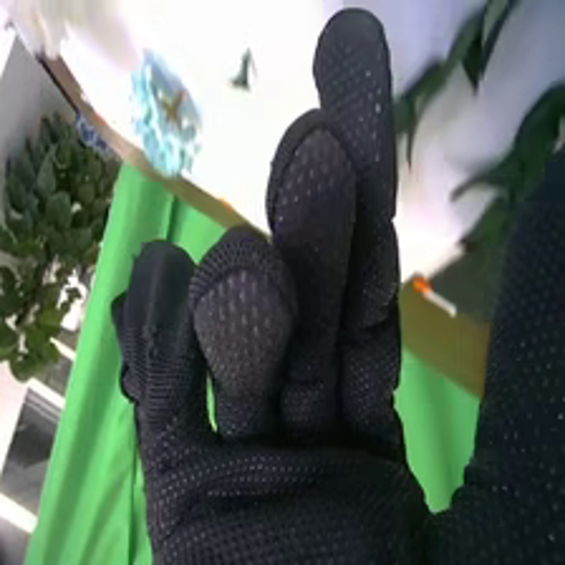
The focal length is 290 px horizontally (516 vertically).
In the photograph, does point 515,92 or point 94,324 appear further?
point 94,324

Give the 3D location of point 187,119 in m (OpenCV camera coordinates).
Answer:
(-0.061, -0.057, 0.179)

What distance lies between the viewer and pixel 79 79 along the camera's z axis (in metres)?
0.240

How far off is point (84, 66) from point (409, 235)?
0.818 feet

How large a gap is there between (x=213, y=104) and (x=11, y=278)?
2.988 m

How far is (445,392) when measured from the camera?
116.6 cm

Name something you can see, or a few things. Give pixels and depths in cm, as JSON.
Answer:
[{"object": "pale blue flower", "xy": [167, 117], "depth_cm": 16.8}]

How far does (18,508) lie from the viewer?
112.15 inches

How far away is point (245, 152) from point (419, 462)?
116.3 cm

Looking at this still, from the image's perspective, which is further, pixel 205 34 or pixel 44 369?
pixel 44 369

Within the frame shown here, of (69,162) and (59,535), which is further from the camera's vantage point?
(69,162)

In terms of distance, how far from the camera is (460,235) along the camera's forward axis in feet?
0.497

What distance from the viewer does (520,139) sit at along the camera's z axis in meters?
0.102

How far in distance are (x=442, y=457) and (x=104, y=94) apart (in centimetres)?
128.4

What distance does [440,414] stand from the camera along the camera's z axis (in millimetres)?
1150

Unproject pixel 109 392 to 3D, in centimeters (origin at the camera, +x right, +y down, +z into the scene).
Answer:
(-71.6, 25.6, 115.5)

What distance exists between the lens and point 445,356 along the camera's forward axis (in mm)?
289

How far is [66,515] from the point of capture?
1.100 metres
